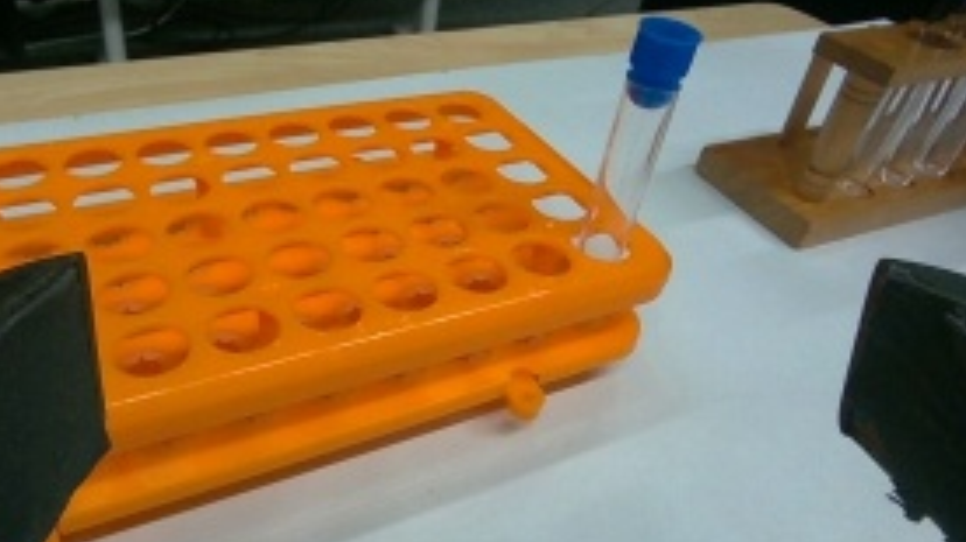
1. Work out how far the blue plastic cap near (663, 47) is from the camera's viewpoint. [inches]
Roughly 7.5 inches.
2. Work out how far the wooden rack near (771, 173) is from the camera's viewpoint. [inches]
Roughly 13.8 inches.
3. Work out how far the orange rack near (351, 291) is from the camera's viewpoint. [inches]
Roughly 8.1 inches.
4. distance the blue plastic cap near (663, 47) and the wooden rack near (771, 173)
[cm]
Roughly 19.3 centimetres.
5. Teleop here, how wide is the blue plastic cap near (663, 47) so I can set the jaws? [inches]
Roughly 0.5 inches.
